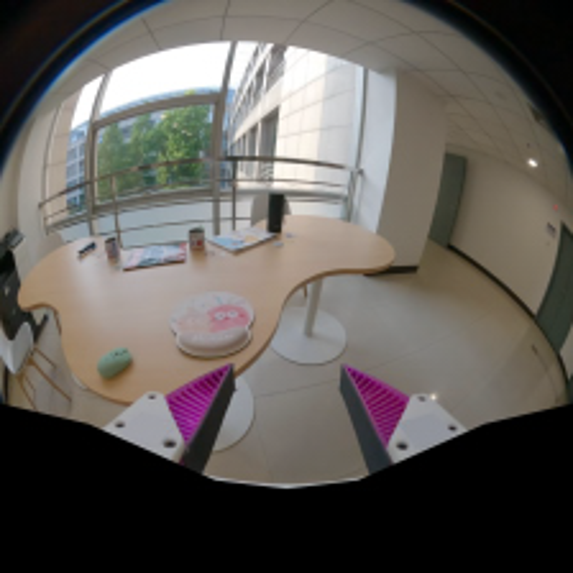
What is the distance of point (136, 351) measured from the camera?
426 mm

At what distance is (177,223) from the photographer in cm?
207.2

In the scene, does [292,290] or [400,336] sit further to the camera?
[400,336]

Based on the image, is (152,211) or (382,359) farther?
(152,211)

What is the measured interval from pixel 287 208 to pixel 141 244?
162.1 centimetres

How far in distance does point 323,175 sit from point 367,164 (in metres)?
0.606

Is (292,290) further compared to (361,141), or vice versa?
(361,141)

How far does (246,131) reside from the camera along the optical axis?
6.574ft

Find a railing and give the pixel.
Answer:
(180, 190)

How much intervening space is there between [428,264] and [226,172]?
3.136 meters

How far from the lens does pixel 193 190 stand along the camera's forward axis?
6.596 feet

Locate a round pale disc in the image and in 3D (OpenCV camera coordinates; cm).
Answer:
(213, 326), at (-18.4, 10.1, 53.5)

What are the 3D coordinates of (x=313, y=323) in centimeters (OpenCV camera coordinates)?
(18.3, 26.1, 152.9)

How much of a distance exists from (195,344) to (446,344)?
1.978 m

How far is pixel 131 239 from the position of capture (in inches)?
78.04

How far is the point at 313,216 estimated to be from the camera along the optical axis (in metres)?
1.557

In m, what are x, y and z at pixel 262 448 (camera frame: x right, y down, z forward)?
(-0.119, 0.786, 0.860)

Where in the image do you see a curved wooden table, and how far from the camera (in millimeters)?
(154, 303), 587 millimeters

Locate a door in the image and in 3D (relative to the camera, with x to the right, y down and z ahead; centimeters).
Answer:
(451, 200), at (362.5, -187.2, 363.9)

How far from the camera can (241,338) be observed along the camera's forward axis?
1.649ft

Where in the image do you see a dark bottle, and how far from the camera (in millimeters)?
[277, 213], 1111 millimeters

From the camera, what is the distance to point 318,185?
2.460 m
